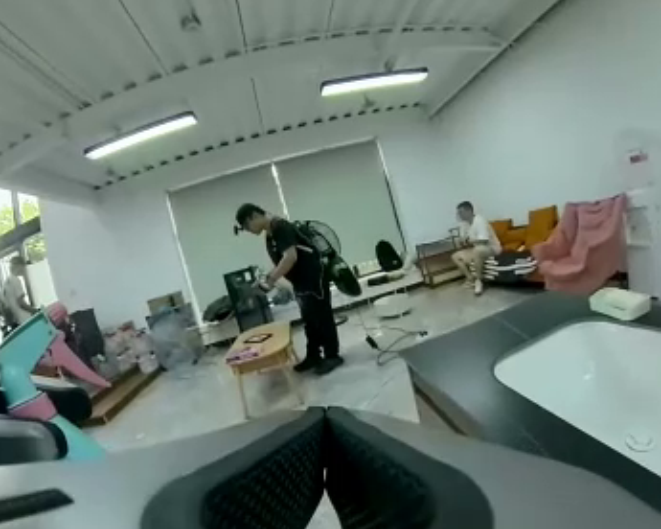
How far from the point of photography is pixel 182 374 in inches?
131.17

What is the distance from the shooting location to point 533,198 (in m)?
3.02

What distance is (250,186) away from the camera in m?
4.29

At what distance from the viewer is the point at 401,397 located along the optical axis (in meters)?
1.77

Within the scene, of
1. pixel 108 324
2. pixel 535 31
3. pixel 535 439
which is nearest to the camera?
pixel 535 439

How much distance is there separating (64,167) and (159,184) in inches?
56.62

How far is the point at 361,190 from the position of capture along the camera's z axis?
4.52 m

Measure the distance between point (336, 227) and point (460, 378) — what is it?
4.13m

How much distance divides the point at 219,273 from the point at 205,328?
2.887 ft

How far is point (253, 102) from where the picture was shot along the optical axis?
3.14 m

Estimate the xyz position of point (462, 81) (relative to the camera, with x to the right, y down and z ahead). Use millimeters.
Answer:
(1776, -2457, 3322)

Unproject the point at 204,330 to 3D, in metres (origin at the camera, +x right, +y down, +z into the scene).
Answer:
(-1.890, 0.989, 4.040)

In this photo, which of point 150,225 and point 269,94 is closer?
point 269,94

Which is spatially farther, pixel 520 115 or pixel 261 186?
pixel 261 186

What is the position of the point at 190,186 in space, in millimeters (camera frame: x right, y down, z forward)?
(-2181, -1221, 4168)

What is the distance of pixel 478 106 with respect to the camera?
341.8 centimetres

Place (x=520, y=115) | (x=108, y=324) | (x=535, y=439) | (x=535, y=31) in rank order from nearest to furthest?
(x=535, y=439) < (x=535, y=31) < (x=520, y=115) < (x=108, y=324)

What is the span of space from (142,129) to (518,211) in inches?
172.58

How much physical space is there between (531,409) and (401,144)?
4.71 meters

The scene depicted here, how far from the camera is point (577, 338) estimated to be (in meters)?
0.46

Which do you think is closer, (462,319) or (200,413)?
(200,413)

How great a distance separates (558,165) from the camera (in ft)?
8.35

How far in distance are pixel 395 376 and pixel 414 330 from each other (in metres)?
0.85
